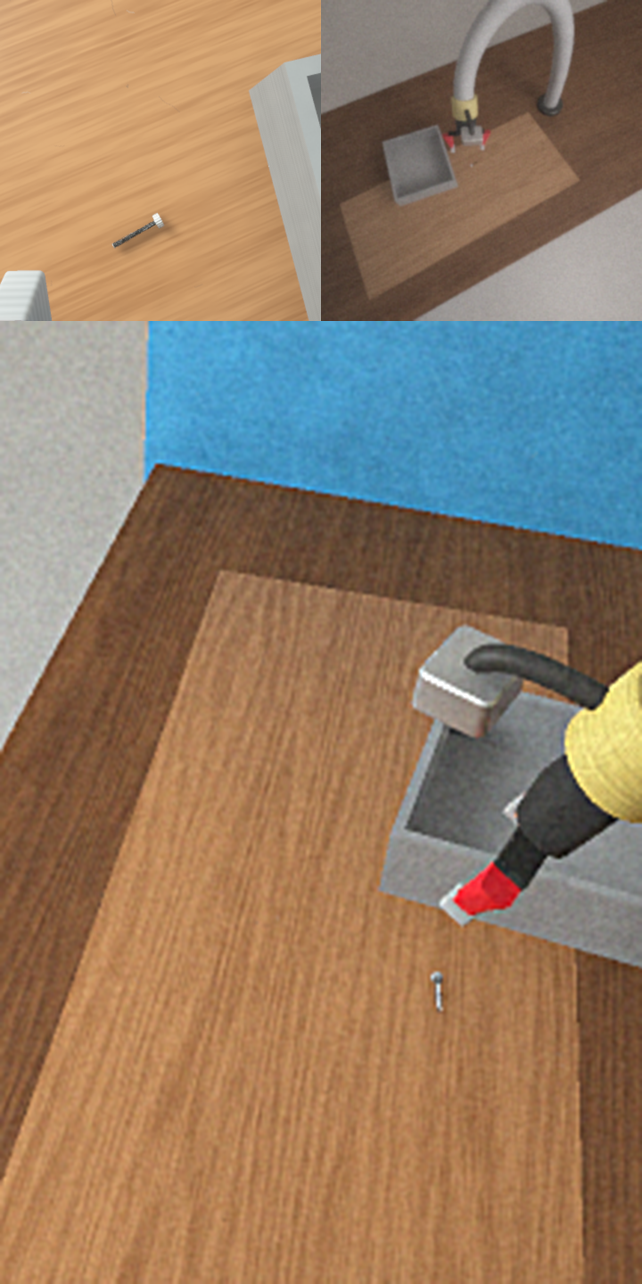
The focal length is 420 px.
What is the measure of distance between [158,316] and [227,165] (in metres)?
0.08

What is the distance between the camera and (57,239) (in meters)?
0.20

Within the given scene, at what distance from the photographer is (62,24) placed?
21.0 cm

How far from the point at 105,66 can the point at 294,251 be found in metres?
0.13

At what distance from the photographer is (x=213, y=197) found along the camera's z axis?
8.29 inches

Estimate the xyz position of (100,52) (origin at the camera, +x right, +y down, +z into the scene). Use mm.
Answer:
(-30, -54, 210)

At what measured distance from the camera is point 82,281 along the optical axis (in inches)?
8.03

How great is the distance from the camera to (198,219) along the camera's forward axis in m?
0.21

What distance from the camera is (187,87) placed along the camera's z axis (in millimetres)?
213

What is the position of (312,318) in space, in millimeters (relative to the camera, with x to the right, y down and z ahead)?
(74, 77, 205)

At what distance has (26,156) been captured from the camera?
0.673ft

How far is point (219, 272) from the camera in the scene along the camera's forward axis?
0.685 ft

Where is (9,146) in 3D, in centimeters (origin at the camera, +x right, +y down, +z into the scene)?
(-7.4, -0.7, 20.5)

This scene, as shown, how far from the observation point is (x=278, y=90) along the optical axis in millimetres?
177
